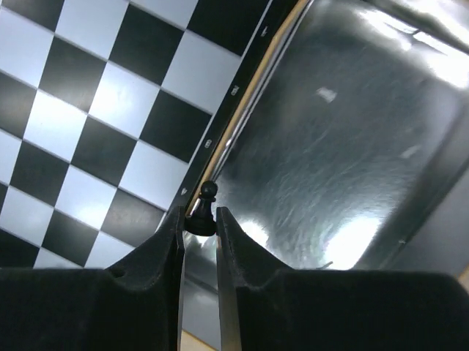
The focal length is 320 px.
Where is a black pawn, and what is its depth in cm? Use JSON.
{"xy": [199, 222], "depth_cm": 13.6}
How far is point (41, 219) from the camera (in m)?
0.200
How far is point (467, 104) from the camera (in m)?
0.163
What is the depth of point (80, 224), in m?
0.198
